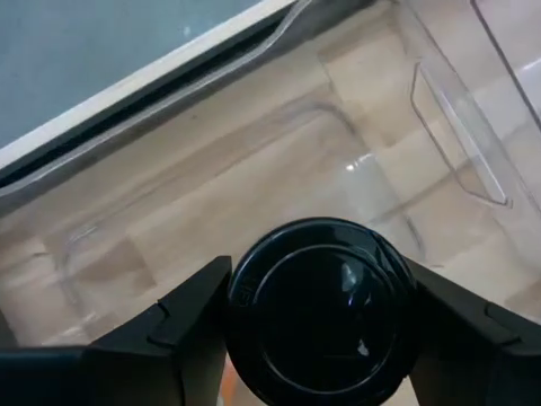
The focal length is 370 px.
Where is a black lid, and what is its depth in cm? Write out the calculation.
Position in the image: (322, 289)
Edge pixels: (228, 309), (414, 312)
Size in the image = sqrt((414 - 228)^2 + (312 - 309)^2) = 186 px
Physical size ≈ 4.1 cm
Distance = focal length * physical size / size in the image = 370 * 4.1 / 186 = 8.2 cm
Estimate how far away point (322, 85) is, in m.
0.258
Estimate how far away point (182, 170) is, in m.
0.254
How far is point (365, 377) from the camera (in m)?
0.078
